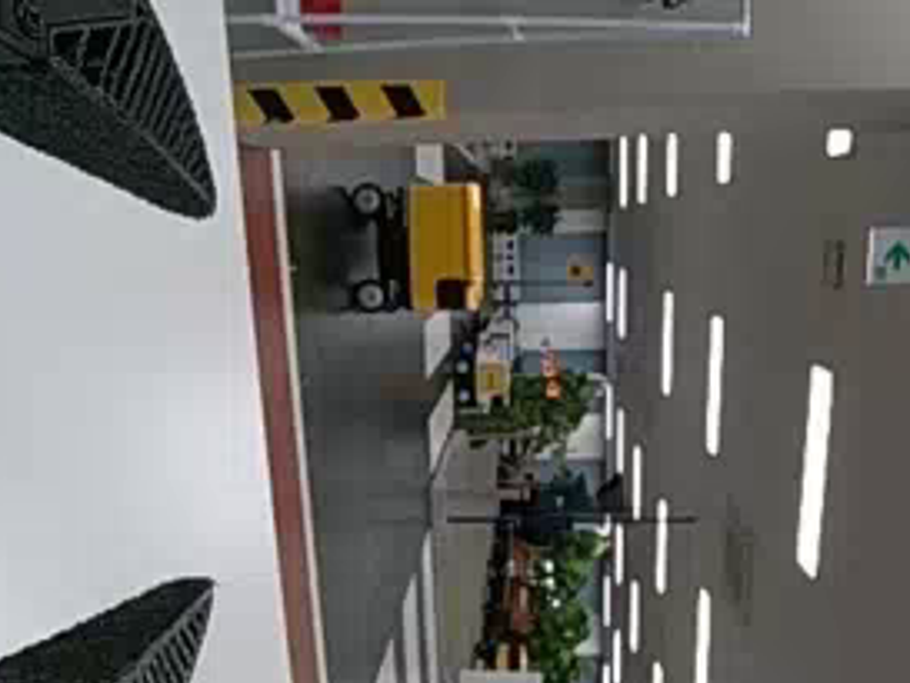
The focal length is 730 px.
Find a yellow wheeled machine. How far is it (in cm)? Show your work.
Pixel: (428, 218)
Edges: (418, 188), (418, 311)
Size in the image = 311 − 188 = 123 px
Real size ≈ 71.0 cm
Depth = focal length × real size / size in the image = 730 × 71.0 / 123 = 421.4 cm
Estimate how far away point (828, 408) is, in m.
4.14
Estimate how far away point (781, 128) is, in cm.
264.4
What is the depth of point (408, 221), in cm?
423.9
